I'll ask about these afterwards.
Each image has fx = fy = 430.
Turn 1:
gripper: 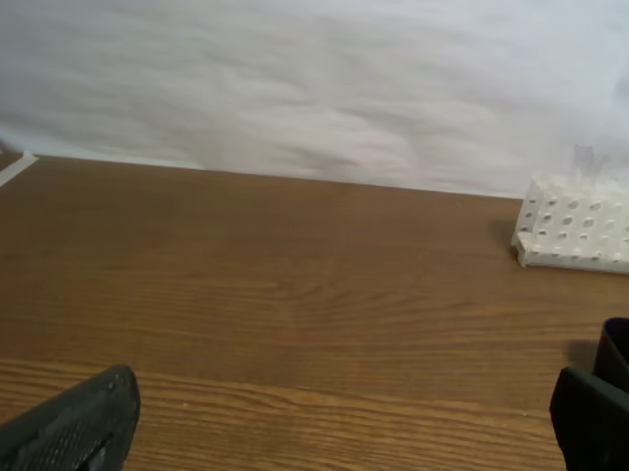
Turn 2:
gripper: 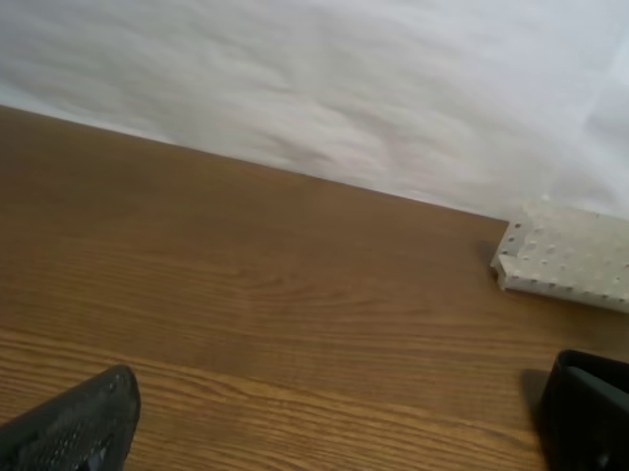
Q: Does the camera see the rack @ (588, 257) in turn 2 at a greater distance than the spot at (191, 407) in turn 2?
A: yes
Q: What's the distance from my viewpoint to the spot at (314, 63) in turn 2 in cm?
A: about 55.7 cm
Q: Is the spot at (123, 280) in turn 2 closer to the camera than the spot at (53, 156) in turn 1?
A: yes
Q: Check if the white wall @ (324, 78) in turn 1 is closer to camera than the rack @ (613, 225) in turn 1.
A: no
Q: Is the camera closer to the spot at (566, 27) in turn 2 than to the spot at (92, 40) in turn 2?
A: yes
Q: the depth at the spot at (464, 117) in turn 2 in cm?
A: about 56.6 cm
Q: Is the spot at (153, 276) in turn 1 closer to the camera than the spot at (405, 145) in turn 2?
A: yes
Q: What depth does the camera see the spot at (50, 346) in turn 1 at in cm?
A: about 34.5 cm
